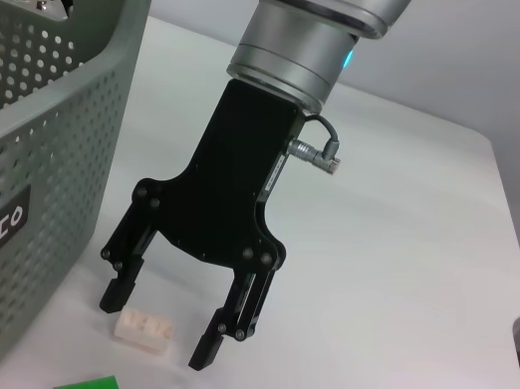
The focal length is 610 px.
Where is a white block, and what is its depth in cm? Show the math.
Pixel: (141, 329)
Endpoints: (117, 320), (169, 340)
Size in pixels = √((169 − 117)² + (340 − 320)²) = 56 px
True size ≈ 3.2 cm
Depth = focal length × true size / size in pixels = 610 × 3.2 / 56 = 34.9 cm
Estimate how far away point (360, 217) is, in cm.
53.0
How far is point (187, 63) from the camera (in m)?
0.754
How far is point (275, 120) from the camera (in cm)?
28.8
